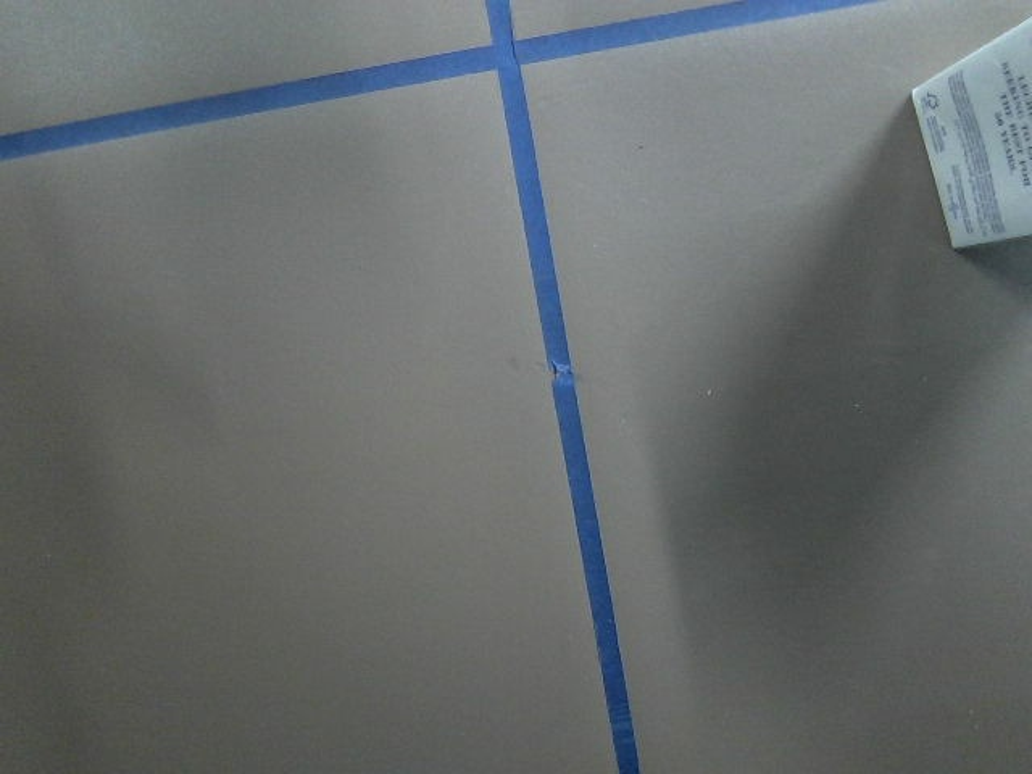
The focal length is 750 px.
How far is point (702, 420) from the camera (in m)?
0.331
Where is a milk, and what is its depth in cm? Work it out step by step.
Position in the image: (984, 153)
Edge pixels: (971, 54), (971, 245)
Apparent size = 245 - 54 = 191 px
Real size: about 7.6 cm
Depth = focal length * real size / apparent size = 750 * 7.6 / 191 = 29.8 cm
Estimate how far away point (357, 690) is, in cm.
34.0
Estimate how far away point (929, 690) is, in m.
0.344
